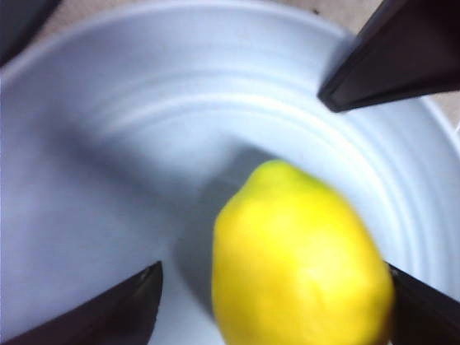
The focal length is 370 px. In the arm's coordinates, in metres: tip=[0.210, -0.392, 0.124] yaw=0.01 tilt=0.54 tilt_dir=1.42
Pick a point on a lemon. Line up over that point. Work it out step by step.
Lemon: pixel (297, 288)
Spot straight below the gripper: (273, 288)
Gap right in the picture ~ 0.004 m
Gap up in the picture ~ 0.001 m
Picture right, in the arm's axes = (cos(yaw), sin(yaw)) = (cos(0.01), sin(0.01)) = (1.000, 0.010)
Picture up, in the arm's axes = (-sin(yaw), cos(yaw)) = (-0.010, 1.000)
Move = gap right * picture right + gap up * picture up = 0.004 * (1.000, 0.010) + 0.001 * (-0.010, 1.000) = (0.004, 0.001) m
New position = tip + move = (0.210, -0.392) + (0.004, 0.001) = (0.214, -0.391) m
Length of the move = sqrt(0.004**2 + 0.001**2) = 0.004 m
Lined up before the move (within 0.02 m)? 0.004 < 0.02, so yes
